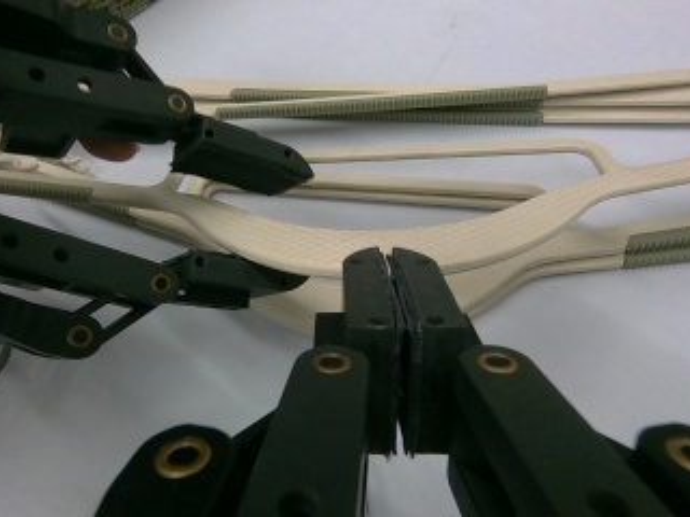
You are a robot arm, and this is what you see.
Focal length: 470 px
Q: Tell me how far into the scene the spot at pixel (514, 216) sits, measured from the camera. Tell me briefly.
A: About 0.122 meters from the camera.
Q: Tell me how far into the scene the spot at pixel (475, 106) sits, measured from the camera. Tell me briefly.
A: About 0.218 meters from the camera.
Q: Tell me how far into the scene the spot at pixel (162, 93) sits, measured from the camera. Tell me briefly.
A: About 0.129 meters from the camera.
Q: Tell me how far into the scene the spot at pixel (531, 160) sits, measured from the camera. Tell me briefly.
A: About 0.204 meters from the camera.
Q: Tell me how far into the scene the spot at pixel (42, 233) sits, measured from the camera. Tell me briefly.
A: About 0.106 meters from the camera.
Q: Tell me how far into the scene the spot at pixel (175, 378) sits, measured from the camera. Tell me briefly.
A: About 0.173 meters from the camera.
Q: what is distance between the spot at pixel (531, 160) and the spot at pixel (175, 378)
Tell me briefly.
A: About 0.171 meters apart.
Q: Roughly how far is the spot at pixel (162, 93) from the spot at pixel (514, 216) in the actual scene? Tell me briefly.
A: Roughly 0.101 meters in a straight line.
